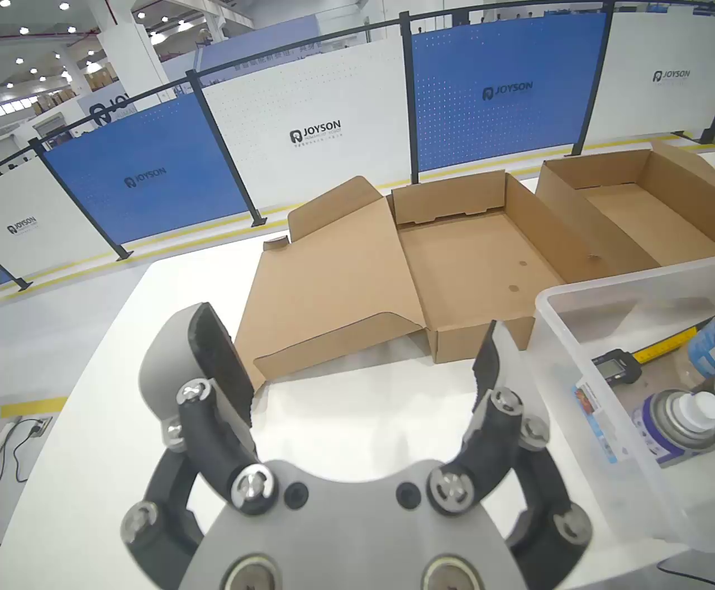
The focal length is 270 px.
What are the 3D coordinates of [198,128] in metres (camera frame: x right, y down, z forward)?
(-1.188, -1.380, 1.980)

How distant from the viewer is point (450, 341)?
28.3 centimetres

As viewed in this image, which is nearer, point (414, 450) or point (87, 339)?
point (414, 450)

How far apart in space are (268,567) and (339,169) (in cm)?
258.3

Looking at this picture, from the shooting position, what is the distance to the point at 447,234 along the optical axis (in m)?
0.48

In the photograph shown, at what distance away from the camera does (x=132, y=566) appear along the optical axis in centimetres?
22.9

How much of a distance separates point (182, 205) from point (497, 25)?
283.3 cm

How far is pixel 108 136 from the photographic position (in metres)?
1.94

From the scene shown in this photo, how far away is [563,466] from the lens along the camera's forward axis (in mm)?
224

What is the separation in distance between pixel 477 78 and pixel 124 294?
324.7cm

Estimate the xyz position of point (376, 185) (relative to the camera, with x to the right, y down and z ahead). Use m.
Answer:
(0.221, -1.115, 2.441)

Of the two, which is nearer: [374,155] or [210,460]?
[210,460]

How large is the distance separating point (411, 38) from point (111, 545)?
260.2 cm

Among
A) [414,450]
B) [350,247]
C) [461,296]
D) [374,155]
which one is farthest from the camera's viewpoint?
[374,155]

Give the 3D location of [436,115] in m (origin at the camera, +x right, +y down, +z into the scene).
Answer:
(0.663, -1.507, 2.047)

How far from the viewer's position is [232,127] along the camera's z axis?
2.00 meters

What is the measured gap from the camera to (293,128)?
6.721 feet

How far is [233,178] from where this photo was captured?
89.48 inches

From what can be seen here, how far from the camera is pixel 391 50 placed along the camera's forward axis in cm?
173.8

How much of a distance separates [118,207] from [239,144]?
135.0 centimetres

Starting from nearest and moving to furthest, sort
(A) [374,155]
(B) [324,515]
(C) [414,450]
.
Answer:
(B) [324,515]
(C) [414,450]
(A) [374,155]

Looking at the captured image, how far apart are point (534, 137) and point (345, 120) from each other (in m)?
1.62

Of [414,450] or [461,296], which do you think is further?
[461,296]
